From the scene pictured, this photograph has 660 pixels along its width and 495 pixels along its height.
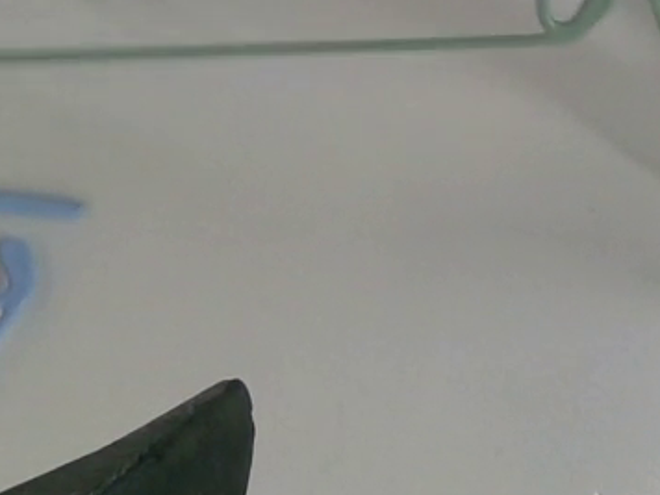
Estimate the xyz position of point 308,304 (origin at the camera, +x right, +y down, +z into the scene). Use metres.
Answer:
(-0.008, 0.027, 0.372)

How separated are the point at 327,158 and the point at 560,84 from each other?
0.146m

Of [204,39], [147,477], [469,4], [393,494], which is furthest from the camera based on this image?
[469,4]

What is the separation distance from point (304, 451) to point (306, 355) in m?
0.043

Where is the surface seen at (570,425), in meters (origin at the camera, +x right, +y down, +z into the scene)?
(0.122, 0.090, 0.386)

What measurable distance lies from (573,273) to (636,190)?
2.70 inches

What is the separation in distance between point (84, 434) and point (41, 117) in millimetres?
134

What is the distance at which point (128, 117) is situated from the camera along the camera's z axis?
0.376 meters

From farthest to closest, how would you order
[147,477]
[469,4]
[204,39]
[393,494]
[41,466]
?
[469,4] → [204,39] → [393,494] → [41,466] → [147,477]

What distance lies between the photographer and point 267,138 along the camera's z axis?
0.388 meters

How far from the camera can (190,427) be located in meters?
0.121

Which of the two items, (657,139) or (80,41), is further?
(657,139)

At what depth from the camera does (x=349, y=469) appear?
1.169 feet

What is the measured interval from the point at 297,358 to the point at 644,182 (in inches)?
8.80

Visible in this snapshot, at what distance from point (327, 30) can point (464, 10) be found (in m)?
0.080

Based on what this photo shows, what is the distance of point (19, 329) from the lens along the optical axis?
0.343 meters

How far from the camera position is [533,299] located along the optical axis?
40.0 cm

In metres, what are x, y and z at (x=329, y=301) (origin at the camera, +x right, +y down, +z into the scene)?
(0.001, 0.025, 0.374)

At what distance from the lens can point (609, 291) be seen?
16.18 inches

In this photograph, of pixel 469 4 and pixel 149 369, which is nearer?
pixel 149 369

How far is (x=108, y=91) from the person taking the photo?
377mm

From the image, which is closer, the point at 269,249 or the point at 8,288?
the point at 8,288

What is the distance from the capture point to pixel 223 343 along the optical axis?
35.9cm
